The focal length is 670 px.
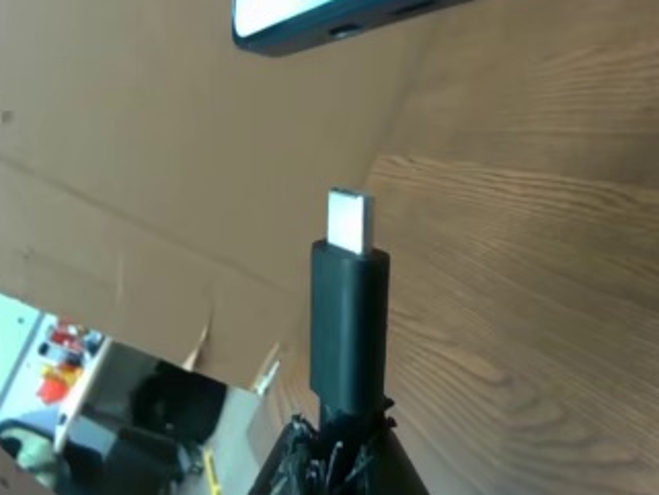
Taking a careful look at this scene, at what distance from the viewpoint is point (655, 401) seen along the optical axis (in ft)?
1.24

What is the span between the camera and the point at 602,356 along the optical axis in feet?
1.40

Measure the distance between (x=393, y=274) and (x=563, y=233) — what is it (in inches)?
10.26

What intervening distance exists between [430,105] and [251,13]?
29.81 inches

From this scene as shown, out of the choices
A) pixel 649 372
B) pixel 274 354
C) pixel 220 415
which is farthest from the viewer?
pixel 220 415

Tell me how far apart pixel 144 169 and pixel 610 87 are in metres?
0.56

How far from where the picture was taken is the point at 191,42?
0.84 meters

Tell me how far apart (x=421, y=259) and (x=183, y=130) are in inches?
14.19

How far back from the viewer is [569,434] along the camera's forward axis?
423 mm

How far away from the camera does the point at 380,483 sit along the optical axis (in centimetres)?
7.4

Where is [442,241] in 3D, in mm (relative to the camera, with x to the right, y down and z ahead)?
(114, -7, 669)

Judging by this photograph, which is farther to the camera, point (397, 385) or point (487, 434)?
point (397, 385)

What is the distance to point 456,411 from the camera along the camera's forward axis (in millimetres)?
537

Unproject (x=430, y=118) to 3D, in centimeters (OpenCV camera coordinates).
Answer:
(12.7, -16.2, 82.5)

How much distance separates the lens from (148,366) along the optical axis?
3599 millimetres

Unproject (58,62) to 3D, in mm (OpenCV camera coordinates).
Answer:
(-323, -221, 798)

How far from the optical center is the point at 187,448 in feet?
12.16

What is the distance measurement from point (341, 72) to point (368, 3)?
85.5cm

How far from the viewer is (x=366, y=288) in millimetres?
87

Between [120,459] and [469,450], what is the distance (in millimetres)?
3413

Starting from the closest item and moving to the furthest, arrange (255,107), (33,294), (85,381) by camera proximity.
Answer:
(33,294) → (255,107) → (85,381)

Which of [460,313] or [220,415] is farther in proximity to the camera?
[220,415]
